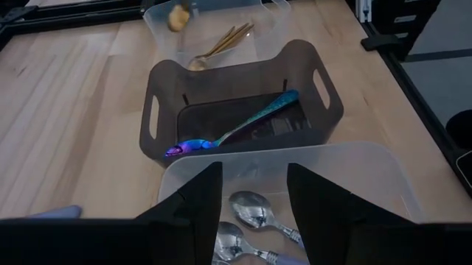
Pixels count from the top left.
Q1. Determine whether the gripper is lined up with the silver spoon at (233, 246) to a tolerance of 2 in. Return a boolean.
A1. false

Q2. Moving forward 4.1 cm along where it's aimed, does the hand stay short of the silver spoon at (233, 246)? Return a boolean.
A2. true

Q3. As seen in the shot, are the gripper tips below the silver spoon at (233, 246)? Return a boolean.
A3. false

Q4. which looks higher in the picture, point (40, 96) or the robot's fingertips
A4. point (40, 96)

